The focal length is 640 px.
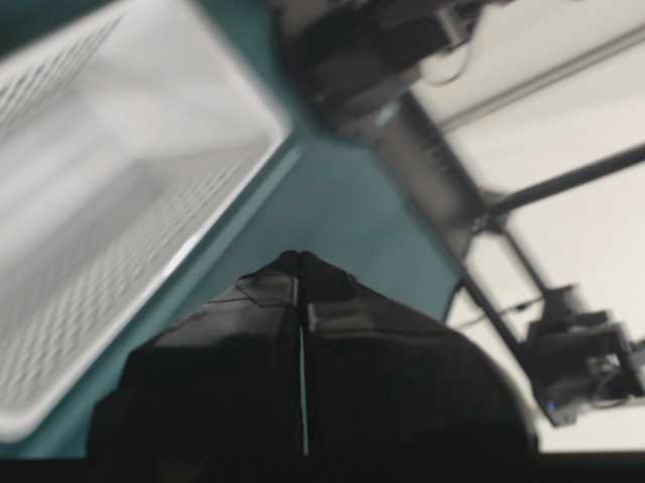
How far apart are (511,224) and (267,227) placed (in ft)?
1.735

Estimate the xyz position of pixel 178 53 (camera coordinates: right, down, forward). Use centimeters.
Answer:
(-10.1, -14.0, 48.8)

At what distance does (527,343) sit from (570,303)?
113 millimetres

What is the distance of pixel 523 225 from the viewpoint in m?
1.604

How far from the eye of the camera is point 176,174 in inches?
21.80

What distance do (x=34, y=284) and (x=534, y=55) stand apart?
125.2 centimetres

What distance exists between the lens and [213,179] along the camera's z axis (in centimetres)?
49.3

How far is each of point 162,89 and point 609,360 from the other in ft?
2.366

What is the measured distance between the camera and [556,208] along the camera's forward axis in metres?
1.546

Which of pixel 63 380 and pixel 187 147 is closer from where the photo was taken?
pixel 63 380

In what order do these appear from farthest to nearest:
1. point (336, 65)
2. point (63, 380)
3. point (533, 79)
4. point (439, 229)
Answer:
point (533, 79), point (439, 229), point (336, 65), point (63, 380)

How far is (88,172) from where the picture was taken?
50.0cm

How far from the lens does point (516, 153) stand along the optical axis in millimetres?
1528

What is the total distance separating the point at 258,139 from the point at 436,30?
0.281 meters

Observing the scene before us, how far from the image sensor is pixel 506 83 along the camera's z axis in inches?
57.31

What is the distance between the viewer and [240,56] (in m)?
0.698

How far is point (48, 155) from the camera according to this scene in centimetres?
47.9

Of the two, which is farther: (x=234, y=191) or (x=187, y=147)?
(x=187, y=147)

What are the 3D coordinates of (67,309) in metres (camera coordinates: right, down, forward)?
(-0.151, 0.045, 0.395)

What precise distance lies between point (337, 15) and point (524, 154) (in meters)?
0.913

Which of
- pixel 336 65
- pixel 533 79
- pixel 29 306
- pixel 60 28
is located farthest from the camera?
pixel 533 79

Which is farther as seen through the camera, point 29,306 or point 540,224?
point 540,224

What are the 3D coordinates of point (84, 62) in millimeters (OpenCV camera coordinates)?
(-170, -131, 480)
